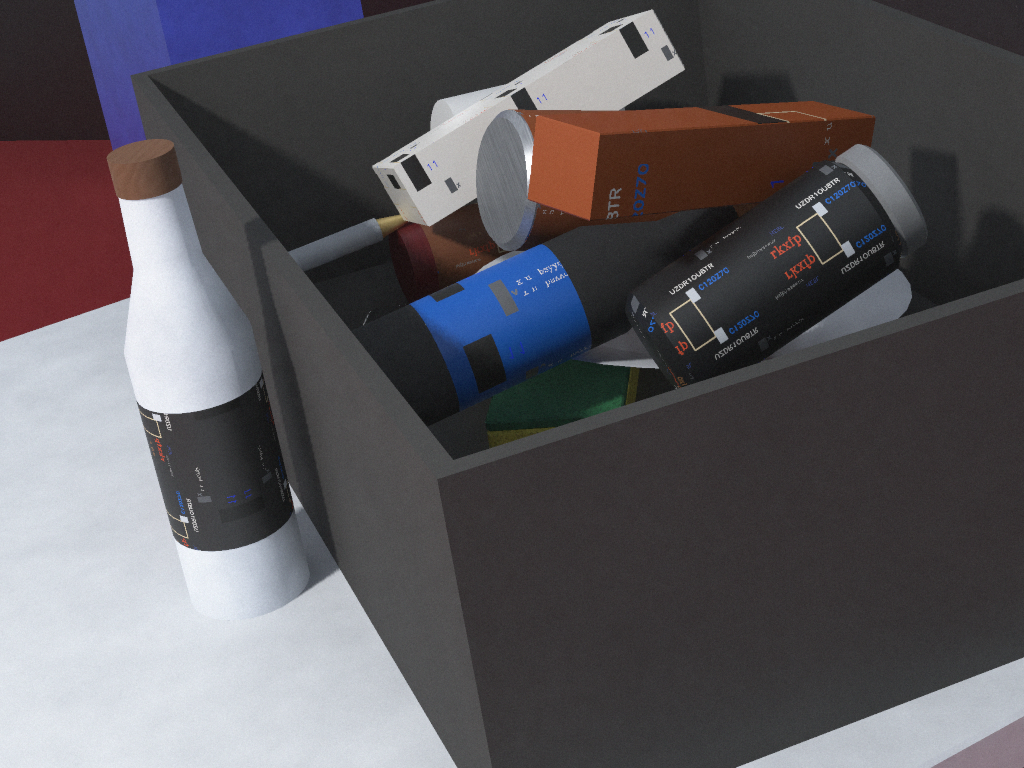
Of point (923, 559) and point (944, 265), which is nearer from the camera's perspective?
point (923, 559)

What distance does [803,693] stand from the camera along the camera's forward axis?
0.72 meters

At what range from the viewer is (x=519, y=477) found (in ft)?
2.07

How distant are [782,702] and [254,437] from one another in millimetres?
278

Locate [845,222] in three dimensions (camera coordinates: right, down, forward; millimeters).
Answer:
(158, -77, 852)

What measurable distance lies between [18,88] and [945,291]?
394.6 centimetres

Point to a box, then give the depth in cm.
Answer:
[683, 155], 84.1 cm

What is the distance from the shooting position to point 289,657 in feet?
2.74

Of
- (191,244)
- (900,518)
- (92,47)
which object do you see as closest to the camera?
(900,518)

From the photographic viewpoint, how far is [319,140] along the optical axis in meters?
1.18

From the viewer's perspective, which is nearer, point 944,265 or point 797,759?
point 797,759

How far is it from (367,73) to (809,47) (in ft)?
0.94

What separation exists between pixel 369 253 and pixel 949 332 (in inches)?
24.19

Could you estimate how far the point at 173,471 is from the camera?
32.95 inches

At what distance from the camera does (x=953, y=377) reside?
0.69 metres

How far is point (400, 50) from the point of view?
1.18 m

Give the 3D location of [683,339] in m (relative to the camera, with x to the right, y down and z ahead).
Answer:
(0.081, -0.021, 0.850)

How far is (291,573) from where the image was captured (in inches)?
34.45
